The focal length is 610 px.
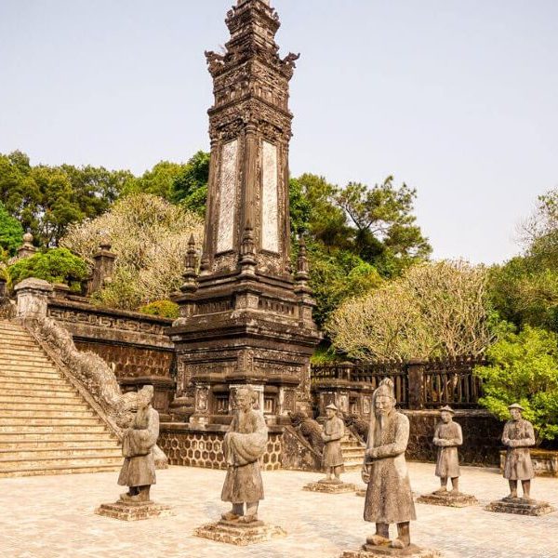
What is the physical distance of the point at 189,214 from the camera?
135 feet

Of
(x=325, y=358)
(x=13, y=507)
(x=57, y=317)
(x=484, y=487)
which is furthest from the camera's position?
(x=325, y=358)

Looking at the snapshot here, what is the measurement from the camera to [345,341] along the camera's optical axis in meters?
29.9

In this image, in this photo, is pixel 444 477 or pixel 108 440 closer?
pixel 444 477

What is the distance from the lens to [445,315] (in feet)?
91.1

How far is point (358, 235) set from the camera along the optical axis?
45.7m

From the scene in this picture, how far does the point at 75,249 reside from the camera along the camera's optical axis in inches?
1709

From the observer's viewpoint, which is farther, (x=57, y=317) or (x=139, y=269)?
(x=139, y=269)

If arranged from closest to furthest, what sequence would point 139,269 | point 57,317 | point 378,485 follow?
1. point 378,485
2. point 57,317
3. point 139,269

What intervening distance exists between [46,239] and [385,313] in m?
35.5

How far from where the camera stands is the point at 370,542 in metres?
6.29

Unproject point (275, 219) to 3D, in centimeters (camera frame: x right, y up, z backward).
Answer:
(-10, 183, -1908)

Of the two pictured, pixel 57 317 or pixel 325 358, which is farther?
pixel 325 358

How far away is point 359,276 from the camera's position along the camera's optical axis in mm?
35375

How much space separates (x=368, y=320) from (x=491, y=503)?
63.9 feet

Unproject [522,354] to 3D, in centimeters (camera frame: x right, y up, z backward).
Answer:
(651, -203, -1645)

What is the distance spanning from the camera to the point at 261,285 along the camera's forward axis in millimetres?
17781

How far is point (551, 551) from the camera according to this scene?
22.9 feet

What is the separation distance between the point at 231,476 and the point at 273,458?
7.83 meters

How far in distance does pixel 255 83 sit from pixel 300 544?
1550 cm

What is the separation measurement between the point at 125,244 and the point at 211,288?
75.5 feet

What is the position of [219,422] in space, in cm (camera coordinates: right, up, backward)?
(-147, -352, -1507)

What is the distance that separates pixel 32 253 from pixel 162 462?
28197 mm
